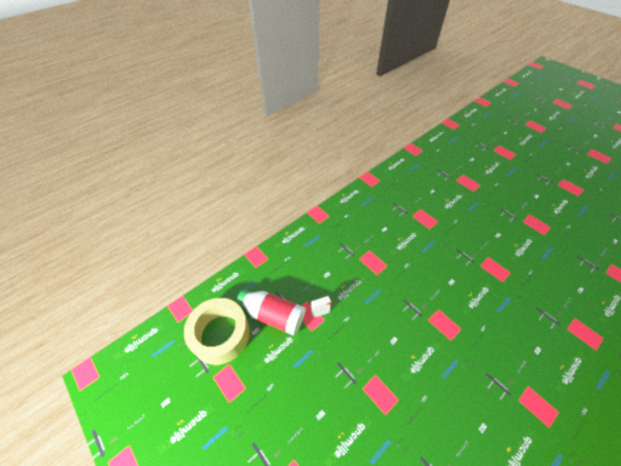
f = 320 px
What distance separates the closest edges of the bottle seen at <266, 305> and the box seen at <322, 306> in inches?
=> 0.5in
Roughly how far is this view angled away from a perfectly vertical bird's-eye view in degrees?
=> 36°
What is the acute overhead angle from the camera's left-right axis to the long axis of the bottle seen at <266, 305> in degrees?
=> 23°
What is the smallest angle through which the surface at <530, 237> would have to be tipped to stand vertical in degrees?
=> 90°
